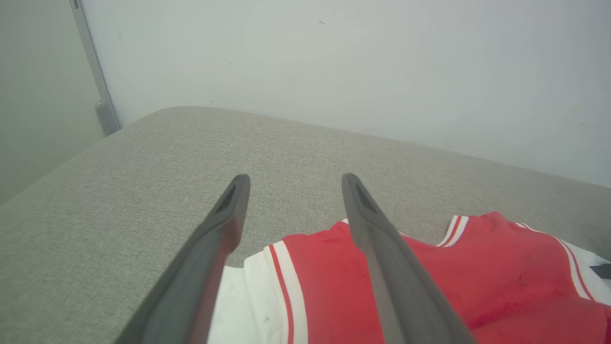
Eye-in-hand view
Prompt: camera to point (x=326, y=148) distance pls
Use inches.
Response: 14.5

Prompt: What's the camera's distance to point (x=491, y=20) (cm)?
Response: 43.6

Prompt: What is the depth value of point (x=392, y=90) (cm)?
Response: 54.0

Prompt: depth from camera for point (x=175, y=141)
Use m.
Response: 0.342

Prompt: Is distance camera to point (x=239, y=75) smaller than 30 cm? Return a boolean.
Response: False

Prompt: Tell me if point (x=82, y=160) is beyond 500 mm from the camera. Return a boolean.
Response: False

